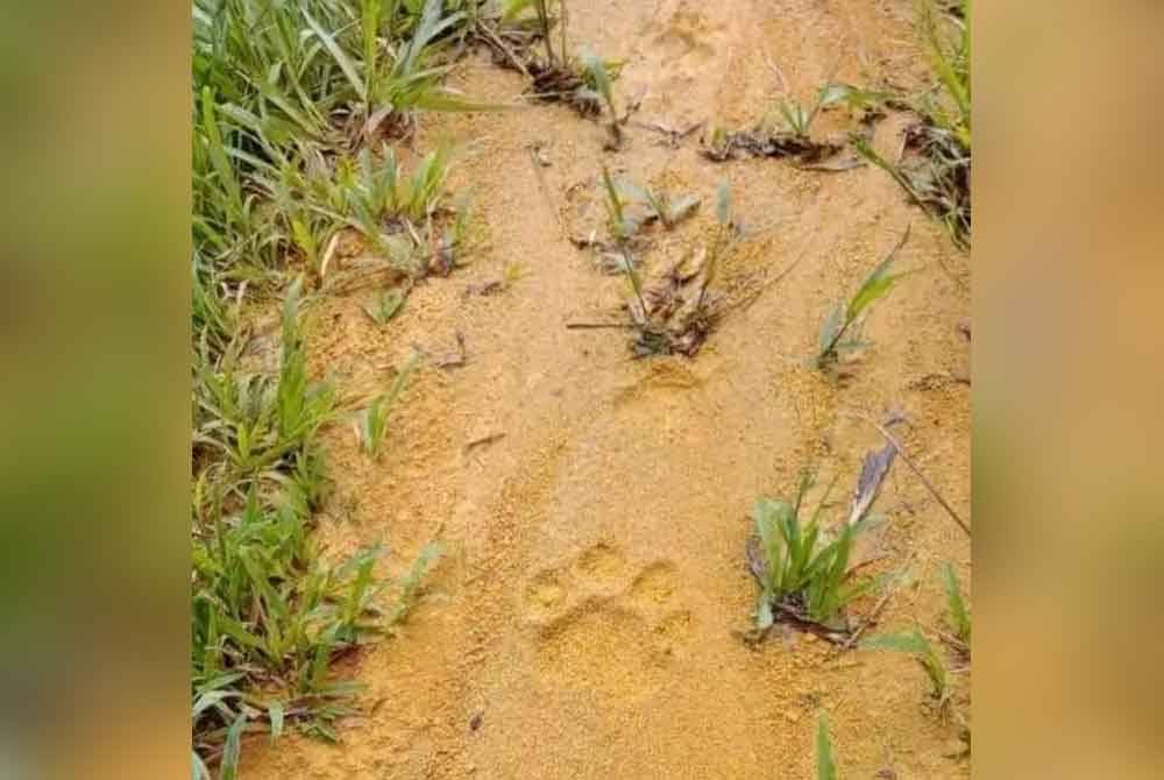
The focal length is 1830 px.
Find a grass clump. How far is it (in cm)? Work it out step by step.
Location: (679, 285)
Edge pixels: (667, 353), (686, 199)
Apparent size = sqrt((686 - 667)^2 + (353 - 199)^2) = 155 px
Real size ≈ 11.0 cm
Distance from the camera = focal length * real size / apparent size = 1830 * 11.0 / 155 = 129.9 cm
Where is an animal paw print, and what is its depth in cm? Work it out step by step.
Location: (607, 624)
Edge pixels: (526, 612), (690, 636)
Apparent size = sqrt((690 - 526)^2 + (636 - 612)^2) = 166 px
Real size ≈ 10.3 cm
Distance from the camera = focal length * real size / apparent size = 1830 * 10.3 / 166 = 113.5 cm
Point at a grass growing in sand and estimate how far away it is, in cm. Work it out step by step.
Location: (802, 562)
Edge pixels: (801, 479), (816, 624)
Apparent size = sqrt((816 - 801)^2 + (624 - 479)^2) = 146 px
Real size ≈ 9.2 cm
Distance from the camera = focal length * real size / apparent size = 1830 * 9.2 / 146 = 115.3 cm
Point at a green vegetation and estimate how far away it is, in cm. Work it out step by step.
Location: (854, 311)
Edge pixels: (817, 367), (908, 228)
Apparent size = sqrt((908 - 817)^2 + (367 - 228)^2) = 166 px
Real size ≈ 11.5 cm
Distance from the camera = focal length * real size / apparent size = 1830 * 11.5 / 166 = 126.8 cm
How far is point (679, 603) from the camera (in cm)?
115.5
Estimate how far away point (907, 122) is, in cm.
139.1
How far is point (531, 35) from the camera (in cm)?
145.4
